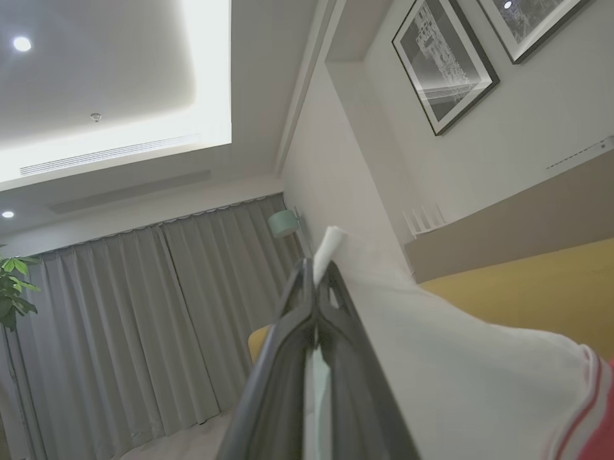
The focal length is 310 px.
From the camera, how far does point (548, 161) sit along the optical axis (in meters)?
1.165

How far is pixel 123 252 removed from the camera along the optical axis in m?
3.187

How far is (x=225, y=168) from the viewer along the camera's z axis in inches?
131.85

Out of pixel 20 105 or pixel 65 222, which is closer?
pixel 20 105

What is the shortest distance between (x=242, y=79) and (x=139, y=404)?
2984 mm

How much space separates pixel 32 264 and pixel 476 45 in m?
3.927

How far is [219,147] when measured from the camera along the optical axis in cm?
294.4

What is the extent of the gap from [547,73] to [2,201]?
369.9cm

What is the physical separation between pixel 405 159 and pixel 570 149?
92.7 centimetres

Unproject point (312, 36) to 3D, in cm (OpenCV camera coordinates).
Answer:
(3.5, -124.6, 203.2)

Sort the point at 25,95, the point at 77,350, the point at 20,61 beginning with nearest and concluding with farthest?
1. the point at 20,61
2. the point at 25,95
3. the point at 77,350

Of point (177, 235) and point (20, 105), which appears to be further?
point (177, 235)

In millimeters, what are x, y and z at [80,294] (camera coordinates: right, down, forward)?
(-2202, 626, 2997)

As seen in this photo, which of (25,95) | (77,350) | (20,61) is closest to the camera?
(20,61)

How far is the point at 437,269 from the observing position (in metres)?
1.537

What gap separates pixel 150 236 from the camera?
3.292 meters

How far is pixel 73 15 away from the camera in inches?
60.54

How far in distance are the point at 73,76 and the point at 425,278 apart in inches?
91.53

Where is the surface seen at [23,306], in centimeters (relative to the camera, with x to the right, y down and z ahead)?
(-211.1, 56.7, 225.5)

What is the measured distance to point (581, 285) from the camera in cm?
64.5

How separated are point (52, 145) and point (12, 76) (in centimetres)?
65.7

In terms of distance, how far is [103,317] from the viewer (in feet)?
9.776

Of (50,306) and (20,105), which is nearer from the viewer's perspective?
(20,105)
